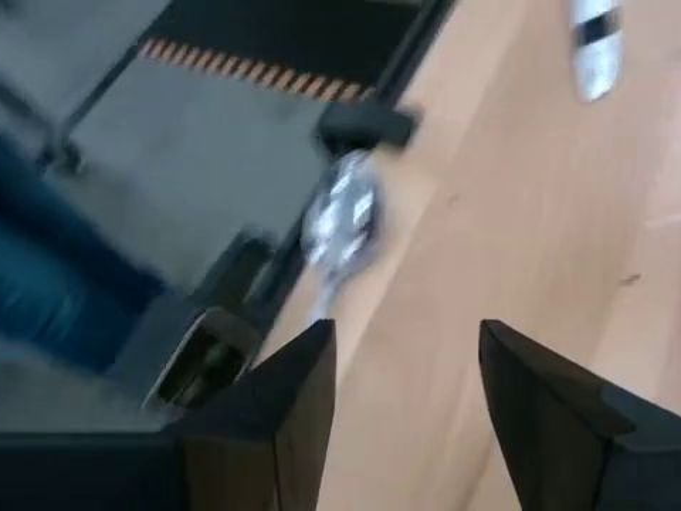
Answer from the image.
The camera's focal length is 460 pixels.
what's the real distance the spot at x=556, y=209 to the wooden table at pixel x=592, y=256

3 cm

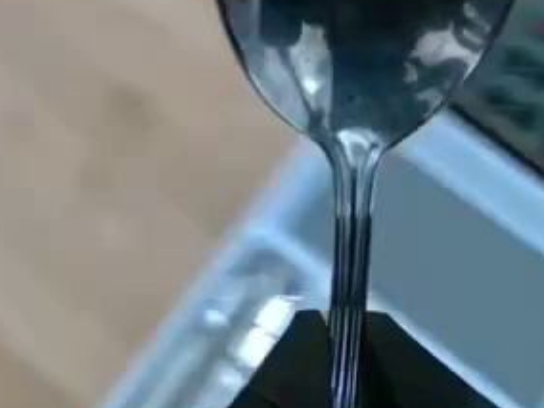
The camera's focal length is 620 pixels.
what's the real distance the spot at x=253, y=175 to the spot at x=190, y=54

10 cm

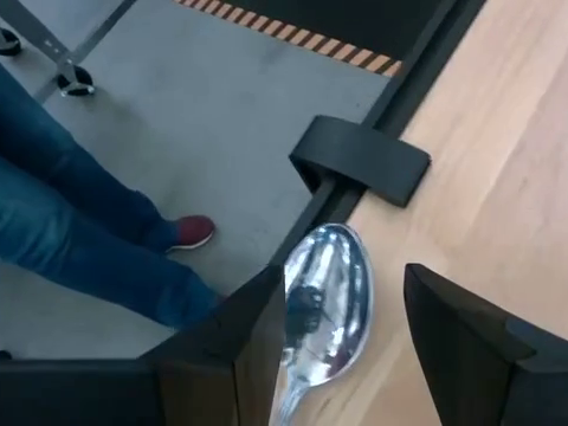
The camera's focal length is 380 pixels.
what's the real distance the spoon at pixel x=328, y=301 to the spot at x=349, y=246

2 cm

